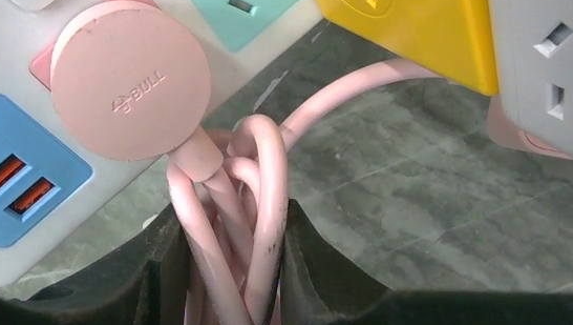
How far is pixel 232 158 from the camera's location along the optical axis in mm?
130

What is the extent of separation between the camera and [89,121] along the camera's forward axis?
9.9cm

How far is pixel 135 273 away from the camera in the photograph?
8.2cm

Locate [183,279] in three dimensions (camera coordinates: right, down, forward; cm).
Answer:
(-2.5, 2.7, 10.6)

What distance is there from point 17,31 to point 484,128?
0.173 m

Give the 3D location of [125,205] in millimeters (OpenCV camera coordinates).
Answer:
(-83, 22, 230)

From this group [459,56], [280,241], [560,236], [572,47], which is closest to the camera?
[572,47]

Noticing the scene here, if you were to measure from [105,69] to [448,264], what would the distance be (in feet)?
0.545

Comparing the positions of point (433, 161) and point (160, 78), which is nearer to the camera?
point (160, 78)

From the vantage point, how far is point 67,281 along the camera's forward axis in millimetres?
79

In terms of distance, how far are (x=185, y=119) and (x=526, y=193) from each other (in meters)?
0.152

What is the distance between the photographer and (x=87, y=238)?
0.236 metres

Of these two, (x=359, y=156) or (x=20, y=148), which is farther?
(x=359, y=156)

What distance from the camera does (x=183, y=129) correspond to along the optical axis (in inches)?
4.23

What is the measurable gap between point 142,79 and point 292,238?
5.0 centimetres

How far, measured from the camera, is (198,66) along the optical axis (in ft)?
0.344

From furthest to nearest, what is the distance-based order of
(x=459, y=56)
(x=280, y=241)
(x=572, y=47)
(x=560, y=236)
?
(x=560, y=236) > (x=280, y=241) > (x=459, y=56) > (x=572, y=47)

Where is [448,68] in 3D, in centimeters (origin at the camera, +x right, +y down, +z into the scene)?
(3.3, -1.9, 9.6)

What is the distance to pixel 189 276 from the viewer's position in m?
0.115

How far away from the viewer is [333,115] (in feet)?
0.673

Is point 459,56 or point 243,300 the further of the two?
point 243,300

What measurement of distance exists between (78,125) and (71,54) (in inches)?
0.62

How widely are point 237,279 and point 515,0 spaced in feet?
0.307
